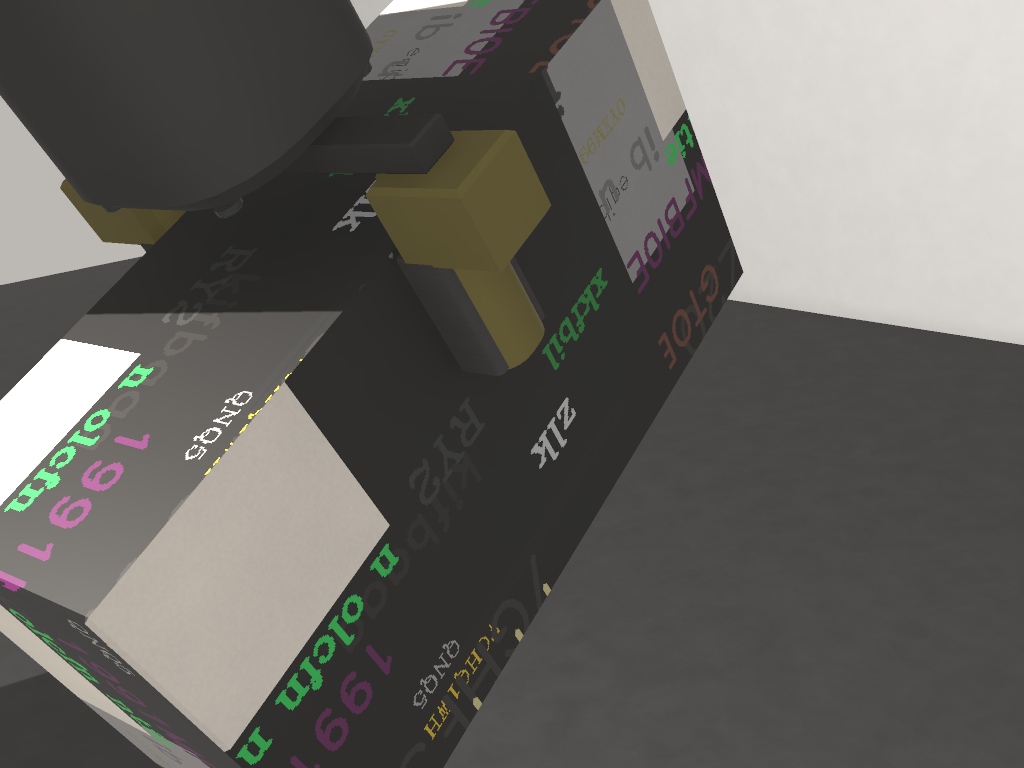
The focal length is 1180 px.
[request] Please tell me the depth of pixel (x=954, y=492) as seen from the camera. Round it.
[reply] Depth: 2.10 m.
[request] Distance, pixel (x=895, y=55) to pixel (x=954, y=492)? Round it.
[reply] The distance is about 1.18 m.
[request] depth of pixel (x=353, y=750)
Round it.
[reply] Depth: 0.21 m.
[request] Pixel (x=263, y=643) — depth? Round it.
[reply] About 0.19 m.
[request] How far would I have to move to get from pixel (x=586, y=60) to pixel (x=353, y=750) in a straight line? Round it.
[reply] I get 0.14 m.
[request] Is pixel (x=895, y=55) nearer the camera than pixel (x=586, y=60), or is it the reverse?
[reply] I'd say pixel (x=586, y=60).
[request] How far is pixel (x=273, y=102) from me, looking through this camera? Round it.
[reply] Roughly 0.19 m from the viewpoint.
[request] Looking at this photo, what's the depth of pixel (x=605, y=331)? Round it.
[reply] It's about 0.26 m away.
